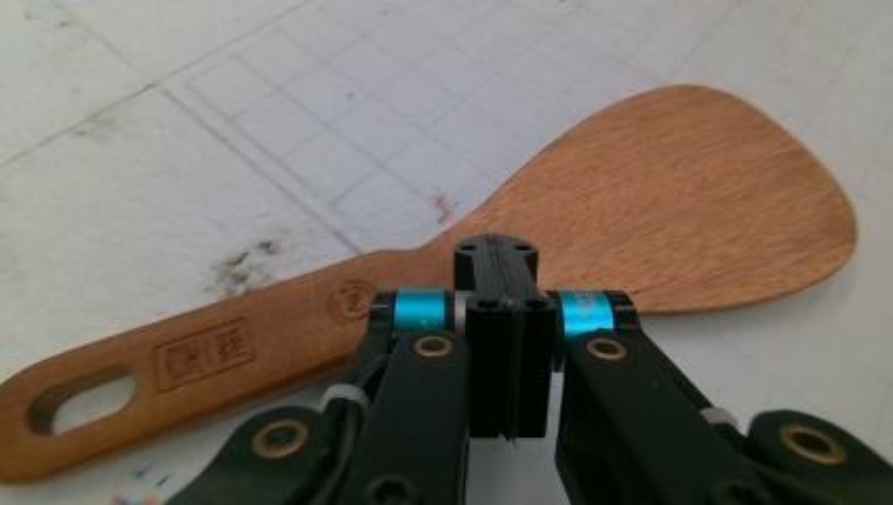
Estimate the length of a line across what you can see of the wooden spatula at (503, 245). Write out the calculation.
True size ~ 20.3 cm
Opposite edges: (54, 356), (824, 167)
Apparent size = sqrt((824 - 54)**2 + (356 - 167)**2) = 793 px
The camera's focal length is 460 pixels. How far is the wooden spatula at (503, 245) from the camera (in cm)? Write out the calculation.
Distance = focal length * true size / apparent size = 460 * 20.3 / 793 = 11.8 cm
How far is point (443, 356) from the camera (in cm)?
6.3
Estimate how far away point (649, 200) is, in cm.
11.7
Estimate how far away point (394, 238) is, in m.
0.126
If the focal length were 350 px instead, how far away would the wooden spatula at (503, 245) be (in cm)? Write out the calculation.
Distance = focal length * true size / apparent size = 350 * 20.3 / 793 = 9.0 cm
